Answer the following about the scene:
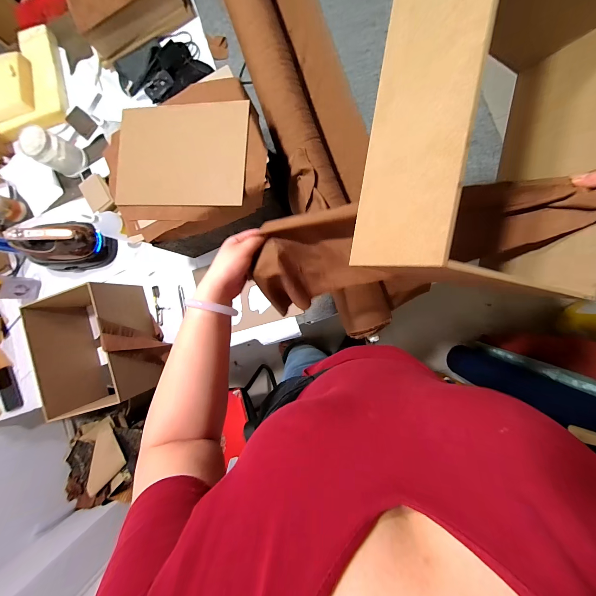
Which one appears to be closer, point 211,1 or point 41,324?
point 41,324

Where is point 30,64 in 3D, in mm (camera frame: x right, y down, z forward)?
(-999, -874, 973)

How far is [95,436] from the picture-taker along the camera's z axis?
122.7 centimetres

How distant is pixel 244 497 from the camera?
200 millimetres

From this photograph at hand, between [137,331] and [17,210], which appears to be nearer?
[137,331]

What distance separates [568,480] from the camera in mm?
162

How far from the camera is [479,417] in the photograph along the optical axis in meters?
0.207

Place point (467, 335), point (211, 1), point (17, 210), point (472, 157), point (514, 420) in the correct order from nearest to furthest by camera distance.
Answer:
point (514, 420) < point (472, 157) < point (211, 1) < point (17, 210) < point (467, 335)

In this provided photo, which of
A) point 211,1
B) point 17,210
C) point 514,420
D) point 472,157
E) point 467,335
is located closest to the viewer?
point 514,420

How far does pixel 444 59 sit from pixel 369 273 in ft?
0.952

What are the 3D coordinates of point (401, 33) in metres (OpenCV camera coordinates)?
(0.114, -0.291, 0.287)

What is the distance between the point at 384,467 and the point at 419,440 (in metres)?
0.037

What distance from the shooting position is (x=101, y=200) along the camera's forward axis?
94.6 centimetres

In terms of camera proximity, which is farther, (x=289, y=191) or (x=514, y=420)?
(x=289, y=191)

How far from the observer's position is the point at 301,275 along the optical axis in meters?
0.485

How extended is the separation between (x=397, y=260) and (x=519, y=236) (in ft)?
0.701

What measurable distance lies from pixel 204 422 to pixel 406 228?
1.166 ft

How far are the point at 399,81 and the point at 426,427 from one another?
345 millimetres

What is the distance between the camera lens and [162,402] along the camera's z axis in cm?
36.1

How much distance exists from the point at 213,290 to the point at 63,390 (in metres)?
0.759

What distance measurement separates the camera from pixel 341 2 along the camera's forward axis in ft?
2.637

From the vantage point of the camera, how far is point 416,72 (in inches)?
10.13

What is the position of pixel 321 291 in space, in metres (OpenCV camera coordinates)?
(0.046, -0.013, 0.512)
